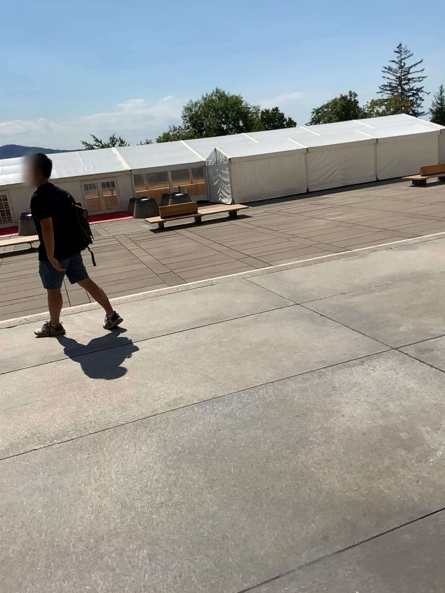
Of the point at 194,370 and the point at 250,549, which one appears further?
the point at 194,370

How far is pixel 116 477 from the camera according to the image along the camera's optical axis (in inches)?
94.3

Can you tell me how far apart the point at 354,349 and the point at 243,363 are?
80 cm

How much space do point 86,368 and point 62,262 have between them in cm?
119

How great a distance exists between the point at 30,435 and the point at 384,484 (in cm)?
199

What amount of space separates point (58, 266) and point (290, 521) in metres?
3.26

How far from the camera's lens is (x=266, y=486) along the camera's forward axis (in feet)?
7.17

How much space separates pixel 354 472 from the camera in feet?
7.23

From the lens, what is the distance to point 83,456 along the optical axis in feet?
8.59

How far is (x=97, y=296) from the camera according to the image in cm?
459

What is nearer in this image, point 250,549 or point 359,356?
point 250,549

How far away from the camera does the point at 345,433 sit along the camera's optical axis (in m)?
2.52

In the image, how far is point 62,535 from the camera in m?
2.06

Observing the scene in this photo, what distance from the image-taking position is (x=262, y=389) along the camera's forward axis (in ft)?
10.2

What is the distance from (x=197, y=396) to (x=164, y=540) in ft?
4.05

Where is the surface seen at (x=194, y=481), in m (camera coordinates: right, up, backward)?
(-0.12, -0.89, -2.28)

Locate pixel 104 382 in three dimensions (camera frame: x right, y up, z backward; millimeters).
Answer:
(-849, -669, -3564)

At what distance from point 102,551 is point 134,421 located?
1.00m

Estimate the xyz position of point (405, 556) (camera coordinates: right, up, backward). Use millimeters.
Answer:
(657, -949, -1753)

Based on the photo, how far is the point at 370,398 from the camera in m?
2.83
